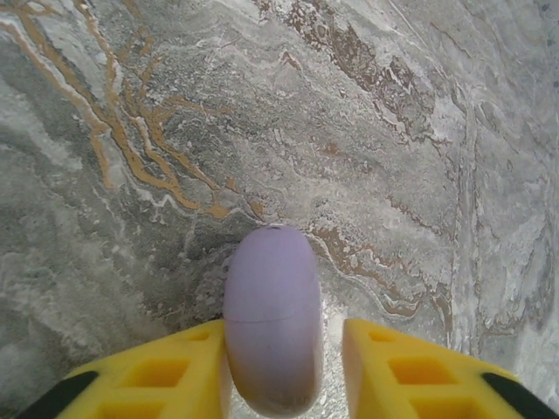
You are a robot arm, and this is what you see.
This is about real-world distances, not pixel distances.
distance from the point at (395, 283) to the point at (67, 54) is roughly 15.7 cm
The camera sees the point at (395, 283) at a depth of 16.9 cm.
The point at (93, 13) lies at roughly 9.0 cm from the camera.
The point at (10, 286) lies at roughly 7.4 cm from the camera.
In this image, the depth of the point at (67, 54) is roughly 8.5 cm.
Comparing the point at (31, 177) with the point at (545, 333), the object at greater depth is the point at (545, 333).
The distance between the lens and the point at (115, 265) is 8.8 cm.
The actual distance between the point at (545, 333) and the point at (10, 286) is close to 40.8 cm.
